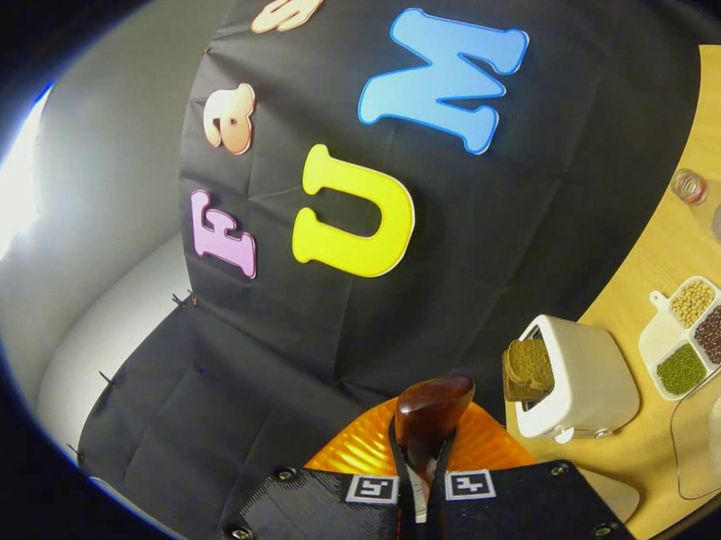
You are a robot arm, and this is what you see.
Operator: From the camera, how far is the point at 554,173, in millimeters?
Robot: 423 millimeters
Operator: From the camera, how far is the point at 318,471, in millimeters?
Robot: 67 millimeters
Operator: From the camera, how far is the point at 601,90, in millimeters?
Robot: 286 millimeters
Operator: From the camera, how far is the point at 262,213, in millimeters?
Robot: 766 millimeters
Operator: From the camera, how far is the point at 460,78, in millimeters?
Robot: 409 millimeters
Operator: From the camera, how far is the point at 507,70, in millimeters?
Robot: 362 millimeters
